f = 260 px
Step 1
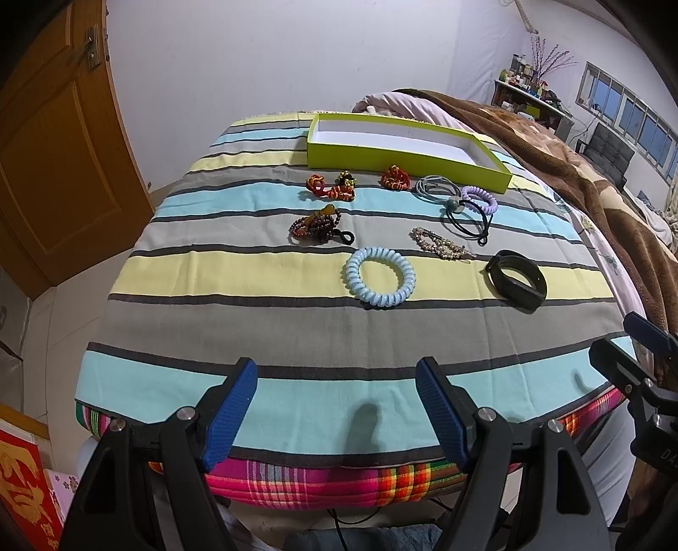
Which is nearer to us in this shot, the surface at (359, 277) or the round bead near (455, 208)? surface at (359, 277)
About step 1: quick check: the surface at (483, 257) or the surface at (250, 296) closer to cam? surface at (250, 296)
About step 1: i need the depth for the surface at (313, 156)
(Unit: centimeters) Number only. 27.3
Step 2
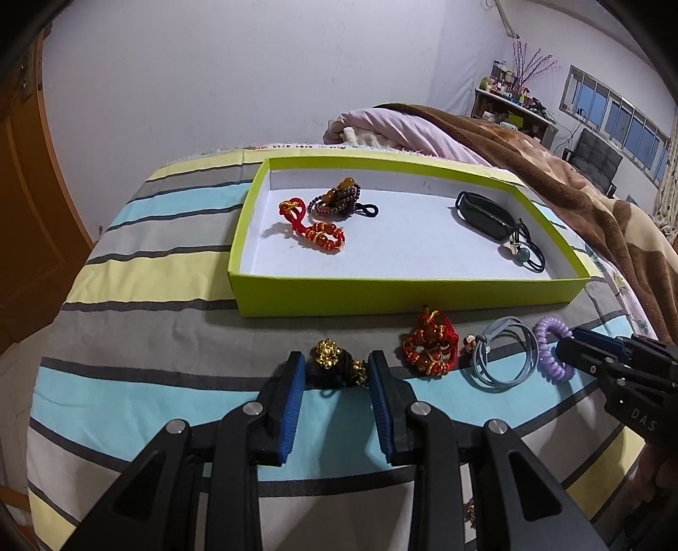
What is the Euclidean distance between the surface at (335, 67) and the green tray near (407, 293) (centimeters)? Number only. 135.0
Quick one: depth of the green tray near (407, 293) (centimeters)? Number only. 12.7
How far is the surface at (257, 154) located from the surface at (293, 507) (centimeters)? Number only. 34.0
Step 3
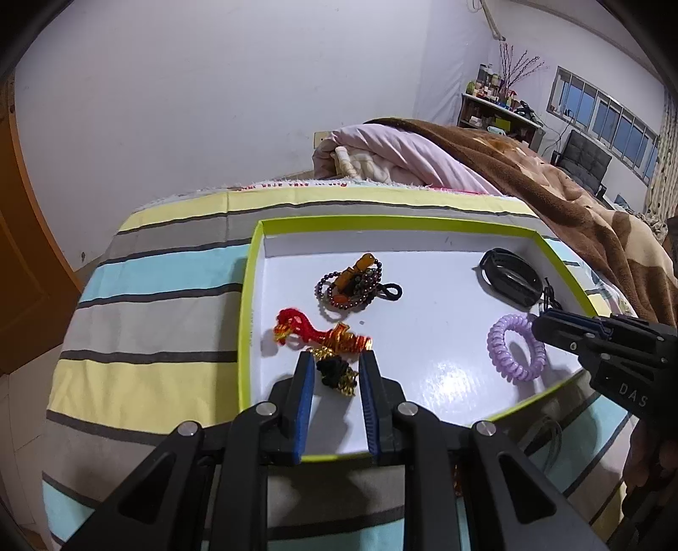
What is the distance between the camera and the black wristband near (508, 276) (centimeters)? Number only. 17.5
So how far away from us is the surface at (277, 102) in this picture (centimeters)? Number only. 89.7
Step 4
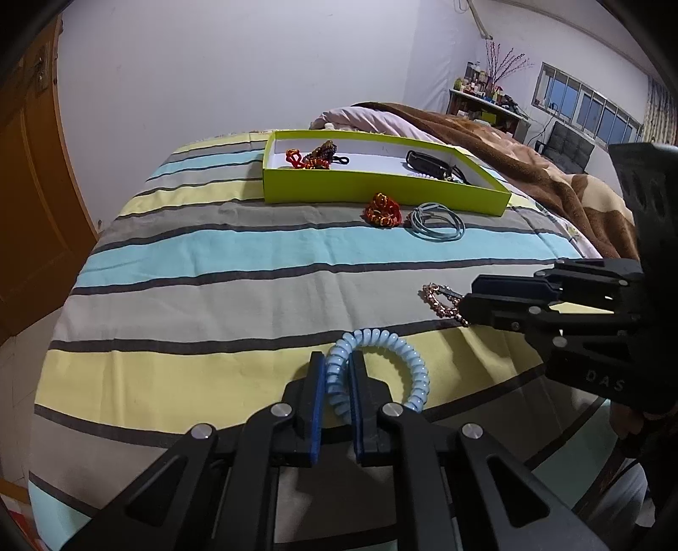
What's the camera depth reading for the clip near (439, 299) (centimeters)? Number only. 16.1
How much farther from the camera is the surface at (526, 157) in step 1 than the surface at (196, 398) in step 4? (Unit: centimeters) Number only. 42.9
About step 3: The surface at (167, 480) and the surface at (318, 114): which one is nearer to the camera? surface at (167, 480)
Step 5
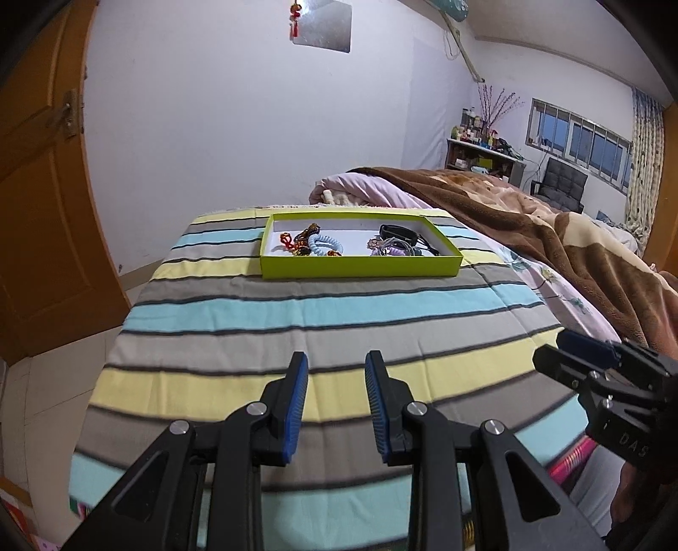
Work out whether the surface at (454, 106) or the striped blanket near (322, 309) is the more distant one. surface at (454, 106)
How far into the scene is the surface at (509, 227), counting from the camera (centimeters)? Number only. 66.6
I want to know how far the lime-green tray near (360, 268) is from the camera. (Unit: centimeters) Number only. 32.1
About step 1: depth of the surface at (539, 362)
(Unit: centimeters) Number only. 14.8
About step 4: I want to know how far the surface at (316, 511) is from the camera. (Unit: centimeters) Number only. 7.6
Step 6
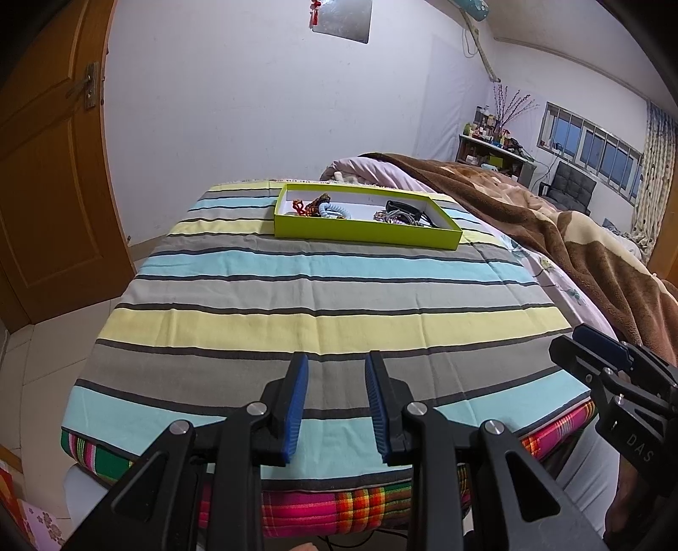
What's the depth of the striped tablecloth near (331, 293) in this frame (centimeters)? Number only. 26.5
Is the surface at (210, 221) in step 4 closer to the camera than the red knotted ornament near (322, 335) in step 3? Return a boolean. False
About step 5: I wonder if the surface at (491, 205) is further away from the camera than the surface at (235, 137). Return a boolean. False
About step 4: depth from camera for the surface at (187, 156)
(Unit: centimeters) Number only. 30.8
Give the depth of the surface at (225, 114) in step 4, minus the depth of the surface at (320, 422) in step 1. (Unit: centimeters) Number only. 80.2
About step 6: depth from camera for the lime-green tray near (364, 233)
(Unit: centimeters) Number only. 34.2
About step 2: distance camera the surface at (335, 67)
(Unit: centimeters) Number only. 91.8
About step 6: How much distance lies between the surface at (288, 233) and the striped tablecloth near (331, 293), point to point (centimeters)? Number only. 12.1
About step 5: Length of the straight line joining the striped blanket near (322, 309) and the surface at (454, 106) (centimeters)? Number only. 261.5
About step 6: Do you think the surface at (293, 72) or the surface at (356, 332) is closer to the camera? surface at (356, 332)
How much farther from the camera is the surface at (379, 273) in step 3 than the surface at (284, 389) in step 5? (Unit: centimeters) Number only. 7.3
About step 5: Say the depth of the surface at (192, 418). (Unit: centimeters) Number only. 16.5
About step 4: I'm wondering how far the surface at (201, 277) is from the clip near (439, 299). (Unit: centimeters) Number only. 15.6
